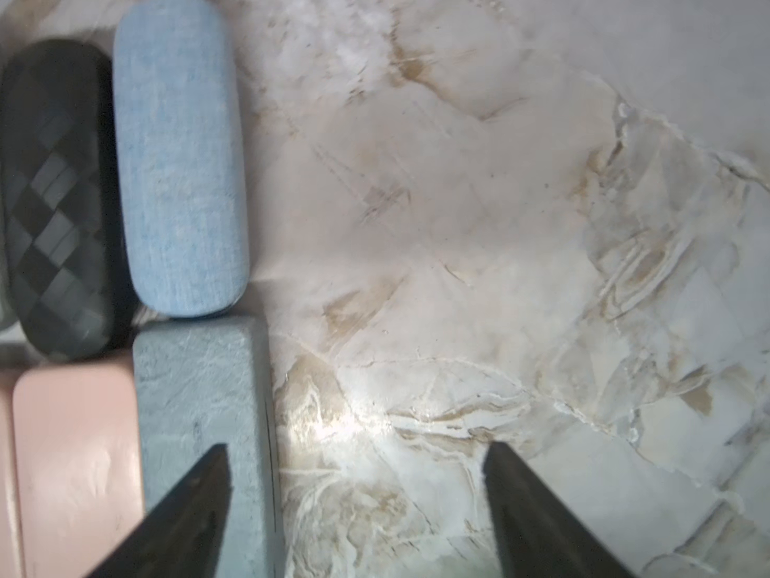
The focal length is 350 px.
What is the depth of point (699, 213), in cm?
22.0
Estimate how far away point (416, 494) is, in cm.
22.2
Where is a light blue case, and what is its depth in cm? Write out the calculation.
Pixel: (173, 64)
Edges: (118, 160), (242, 151)
Span in the image = √((242 − 118)² + (160 − 151)²) = 124 px
True span ≈ 6.1 cm
Depth = focal length × true span / span in the image = 350 × 6.1 / 124 = 17.2 cm
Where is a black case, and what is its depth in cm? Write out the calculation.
Pixel: (68, 272)
Edges: (4, 206), (119, 193)
Span in the image = √((119 − 4)² + (206 − 193)²) = 116 px
True span ≈ 5.7 cm
Depth = focal length × true span / span in the image = 350 × 5.7 / 116 = 17.2 cm
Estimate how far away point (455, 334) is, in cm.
22.0
